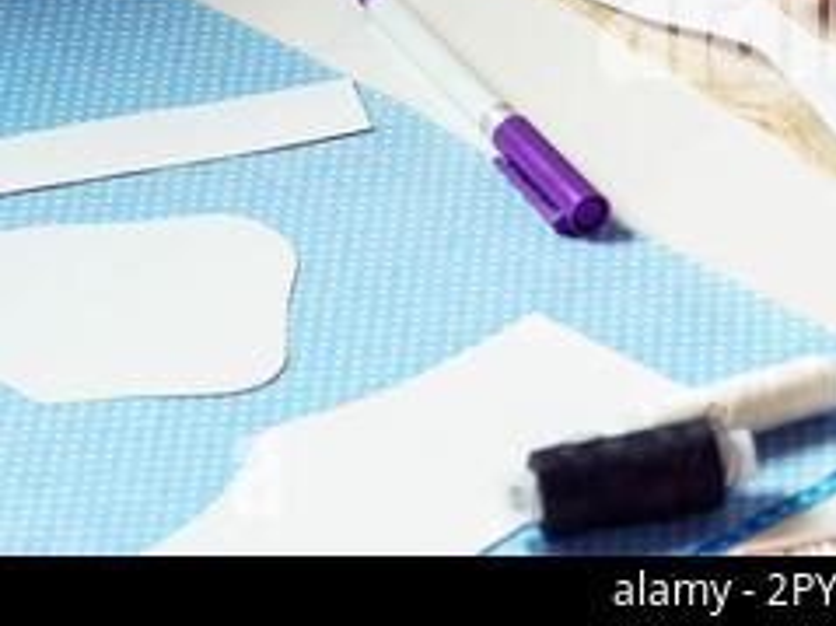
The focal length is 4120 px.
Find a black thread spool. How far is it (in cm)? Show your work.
Location: (638, 477)
Edges: (536, 494), (750, 456)
Span in pixels = √((750 − 536)² + (494 − 456)²) = 217 px
True span ≈ 6.5 cm
Depth = focal length × true span / span in pixels = 4120 × 6.5 / 217 = 123.4 cm
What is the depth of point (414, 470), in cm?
126.4
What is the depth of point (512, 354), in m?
1.305
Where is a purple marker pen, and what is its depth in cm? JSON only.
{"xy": [491, 120], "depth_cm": 139.4}
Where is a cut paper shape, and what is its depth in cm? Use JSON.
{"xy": [816, 68], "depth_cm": 142.3}
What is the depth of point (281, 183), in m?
1.383
